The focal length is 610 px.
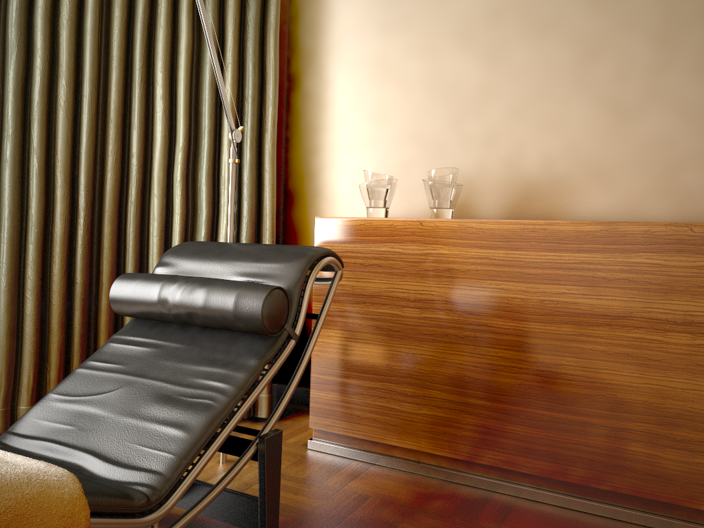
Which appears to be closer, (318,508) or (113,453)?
(113,453)

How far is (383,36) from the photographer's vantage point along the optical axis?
2665 millimetres

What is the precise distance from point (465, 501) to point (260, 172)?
5.14ft

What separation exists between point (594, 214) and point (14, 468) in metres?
2.00

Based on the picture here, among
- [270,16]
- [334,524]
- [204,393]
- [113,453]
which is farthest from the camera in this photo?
[270,16]

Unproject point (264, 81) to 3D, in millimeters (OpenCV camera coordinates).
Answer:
(-398, -828, 2707)

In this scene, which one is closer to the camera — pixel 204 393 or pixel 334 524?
pixel 204 393

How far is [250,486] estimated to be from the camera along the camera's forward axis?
2.07 metres

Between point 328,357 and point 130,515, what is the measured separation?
1176 millimetres

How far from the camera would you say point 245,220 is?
2677 mm

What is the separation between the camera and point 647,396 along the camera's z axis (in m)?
1.84

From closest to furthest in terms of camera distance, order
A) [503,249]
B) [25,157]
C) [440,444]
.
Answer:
1. [503,249]
2. [440,444]
3. [25,157]

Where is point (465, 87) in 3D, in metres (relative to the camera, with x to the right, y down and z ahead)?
(0.47, -0.74, 2.50)

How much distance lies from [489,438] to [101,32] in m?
2.22

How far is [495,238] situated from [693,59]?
38.5 inches

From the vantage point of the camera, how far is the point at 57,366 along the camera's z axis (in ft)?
8.25

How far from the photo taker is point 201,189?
264 cm

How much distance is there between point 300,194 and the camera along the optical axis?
291 centimetres

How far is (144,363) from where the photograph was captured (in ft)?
5.46

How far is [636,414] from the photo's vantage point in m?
1.85

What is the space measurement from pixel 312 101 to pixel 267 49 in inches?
12.6

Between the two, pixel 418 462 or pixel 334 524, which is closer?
pixel 334 524

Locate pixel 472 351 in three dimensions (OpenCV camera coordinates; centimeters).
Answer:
(41, 29, 208)
